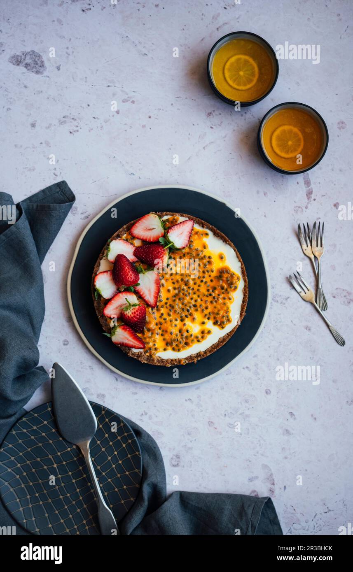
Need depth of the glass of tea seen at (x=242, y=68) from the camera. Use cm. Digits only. 113.3
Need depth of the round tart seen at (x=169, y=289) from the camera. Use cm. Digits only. 108.8
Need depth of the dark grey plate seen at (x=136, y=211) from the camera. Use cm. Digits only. 111.9
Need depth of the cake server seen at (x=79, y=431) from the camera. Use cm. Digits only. 107.6
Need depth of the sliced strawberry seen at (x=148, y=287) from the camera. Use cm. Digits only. 107.7
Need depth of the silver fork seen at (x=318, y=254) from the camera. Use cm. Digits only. 115.2
